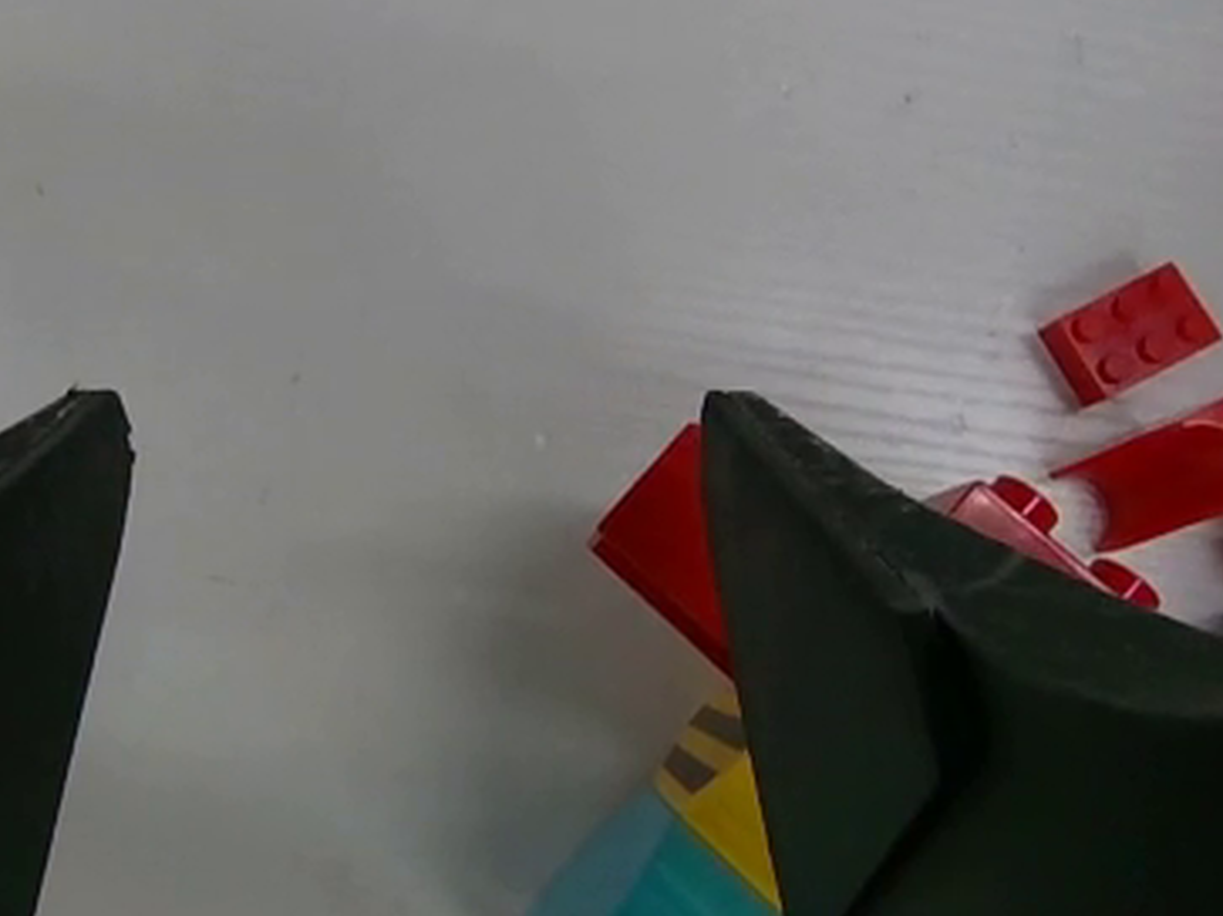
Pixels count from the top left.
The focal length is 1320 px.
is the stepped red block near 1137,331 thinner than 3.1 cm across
yep
